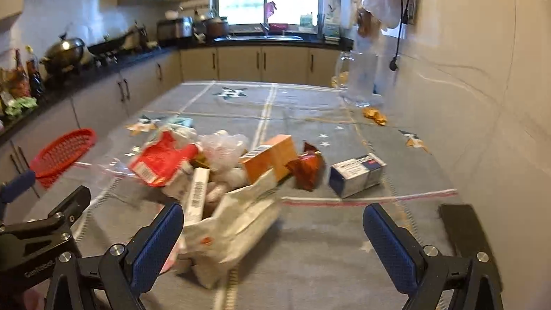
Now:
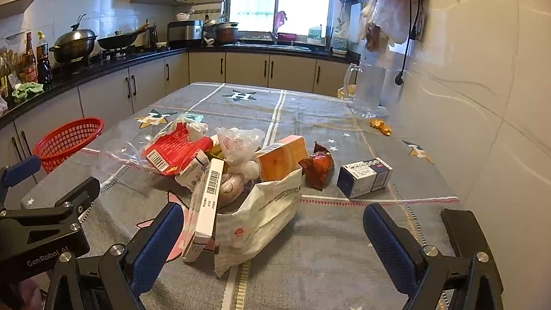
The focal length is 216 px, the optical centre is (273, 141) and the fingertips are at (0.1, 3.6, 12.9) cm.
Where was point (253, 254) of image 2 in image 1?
[231, 263]
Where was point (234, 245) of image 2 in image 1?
[207, 255]
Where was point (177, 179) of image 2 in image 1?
[164, 191]
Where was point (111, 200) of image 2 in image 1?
[105, 215]
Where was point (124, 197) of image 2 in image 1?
[116, 210]
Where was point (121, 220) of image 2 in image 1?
[114, 235]
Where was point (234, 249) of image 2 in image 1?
[208, 258]
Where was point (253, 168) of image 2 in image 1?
[238, 175]
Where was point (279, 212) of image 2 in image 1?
[255, 217]
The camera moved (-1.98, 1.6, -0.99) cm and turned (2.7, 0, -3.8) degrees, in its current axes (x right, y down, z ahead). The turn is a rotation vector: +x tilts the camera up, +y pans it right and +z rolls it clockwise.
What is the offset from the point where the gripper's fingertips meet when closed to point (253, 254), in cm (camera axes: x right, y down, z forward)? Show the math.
In image 1: (231, 263)
Lens distortion: too large to triangulate
Depth by eye ≈ 16.6 cm
Right of the camera ≈ -1.7 cm
Down from the camera ≈ 9.7 cm
From the fingertips = (right, down, depth) - fingertips = (-1.7, 9.7, 16.6) - (0.1, 3.6, 12.9) = (-1.8, 6.1, 3.7) cm
Between the fingers? no
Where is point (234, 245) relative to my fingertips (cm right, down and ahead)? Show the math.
In image 1: (207, 255)
Lens distortion: too large to triangulate
Depth by eye ≈ 15.6 cm
Right of the camera ≈ -3.1 cm
Down from the camera ≈ 8.3 cm
From the fingertips = (right, down, depth) - fingertips = (-3.1, 8.3, 15.6) - (0.1, 3.6, 12.9) = (-3.2, 4.7, 2.7) cm
Between the fingers? no
